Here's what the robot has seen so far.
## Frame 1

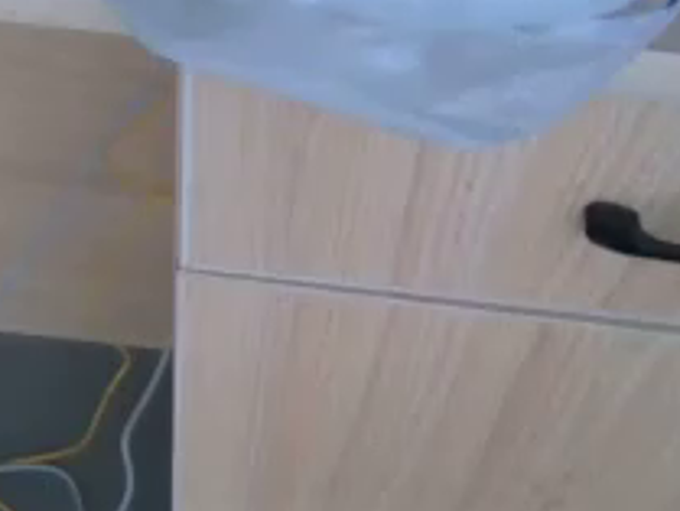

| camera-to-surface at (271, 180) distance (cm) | 43.2 |
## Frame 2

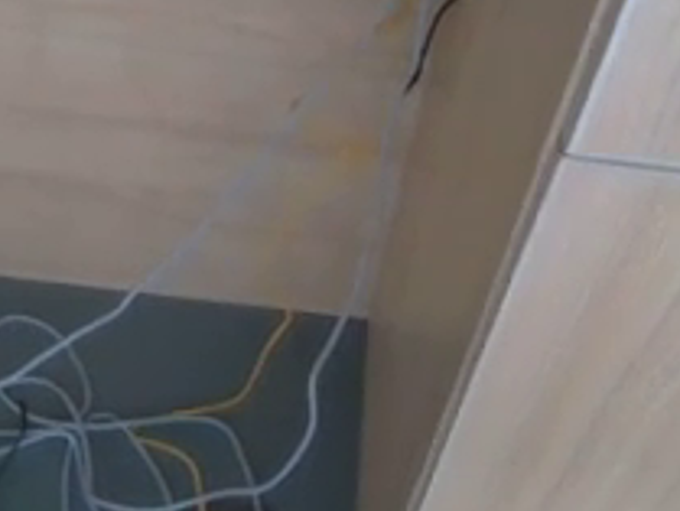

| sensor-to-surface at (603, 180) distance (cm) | 56.5 |
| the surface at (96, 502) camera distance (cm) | 122.9 |
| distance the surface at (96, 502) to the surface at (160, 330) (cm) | 24.3 |
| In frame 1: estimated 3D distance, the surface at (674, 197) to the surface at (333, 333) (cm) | 16.3 |
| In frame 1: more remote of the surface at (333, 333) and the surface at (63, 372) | surface at (63, 372) |
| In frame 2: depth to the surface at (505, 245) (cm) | 63.0 |
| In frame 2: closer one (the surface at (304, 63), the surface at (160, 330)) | surface at (304, 63) |
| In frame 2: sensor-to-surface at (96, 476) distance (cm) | 124.7 |
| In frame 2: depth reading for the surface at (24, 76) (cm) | 113.3 |
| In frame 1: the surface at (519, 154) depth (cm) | 41.1 |
